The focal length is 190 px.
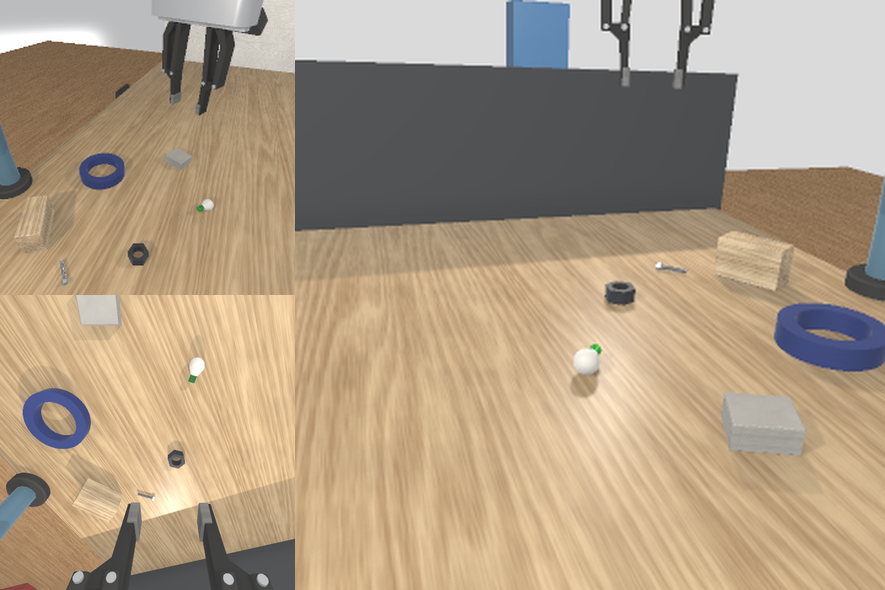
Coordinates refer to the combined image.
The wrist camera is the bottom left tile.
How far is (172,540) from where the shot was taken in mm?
537

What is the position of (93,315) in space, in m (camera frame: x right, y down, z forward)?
(-0.074, -0.178, 0.279)

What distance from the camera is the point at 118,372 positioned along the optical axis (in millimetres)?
336

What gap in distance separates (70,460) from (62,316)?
268 millimetres

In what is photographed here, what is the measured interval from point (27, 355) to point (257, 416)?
0.412 meters

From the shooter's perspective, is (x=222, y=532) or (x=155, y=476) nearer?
(x=155, y=476)

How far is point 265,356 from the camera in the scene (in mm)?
296

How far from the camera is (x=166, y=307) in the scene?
0.283 m

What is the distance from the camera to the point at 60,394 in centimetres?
34.2

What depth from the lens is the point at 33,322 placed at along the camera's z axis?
316mm

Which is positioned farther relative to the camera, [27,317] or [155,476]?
[155,476]

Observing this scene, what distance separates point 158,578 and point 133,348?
0.628 m

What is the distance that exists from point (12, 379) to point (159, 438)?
0.919ft

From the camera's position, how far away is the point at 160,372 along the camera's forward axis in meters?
0.328

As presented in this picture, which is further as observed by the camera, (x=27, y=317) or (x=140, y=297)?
(x=27, y=317)

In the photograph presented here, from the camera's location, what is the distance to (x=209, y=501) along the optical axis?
45.4cm

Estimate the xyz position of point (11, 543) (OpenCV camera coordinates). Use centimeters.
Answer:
(-130.1, 98.2, 200.6)
